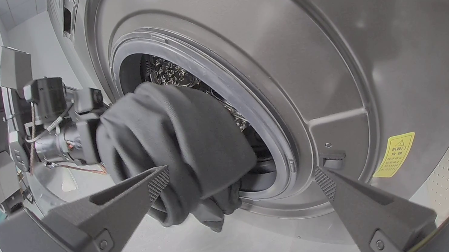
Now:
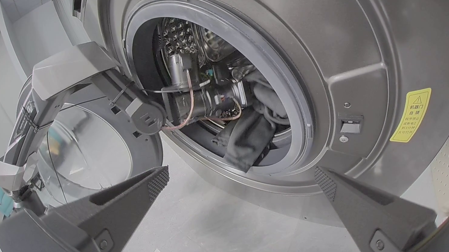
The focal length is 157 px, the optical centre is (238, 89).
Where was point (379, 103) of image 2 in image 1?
[361, 143]
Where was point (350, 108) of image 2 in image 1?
[331, 147]
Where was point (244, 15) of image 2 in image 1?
[221, 58]
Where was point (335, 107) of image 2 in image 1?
[317, 146]
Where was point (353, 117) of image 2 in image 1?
[335, 155]
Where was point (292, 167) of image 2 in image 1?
[280, 195]
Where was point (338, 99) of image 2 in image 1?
[319, 140]
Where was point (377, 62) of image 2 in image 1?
[357, 107]
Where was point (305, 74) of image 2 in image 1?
[285, 115]
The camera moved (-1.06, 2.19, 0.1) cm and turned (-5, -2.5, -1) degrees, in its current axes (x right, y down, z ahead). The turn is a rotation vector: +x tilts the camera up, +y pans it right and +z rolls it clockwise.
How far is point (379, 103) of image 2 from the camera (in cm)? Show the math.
Match in image 1: (361, 143)
Lens distortion: too large to triangulate
Estimated depth ≈ 8.8 cm
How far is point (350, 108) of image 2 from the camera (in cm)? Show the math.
Match in image 1: (331, 147)
Lens distortion: too large to triangulate
Estimated depth ≈ 10.6 cm
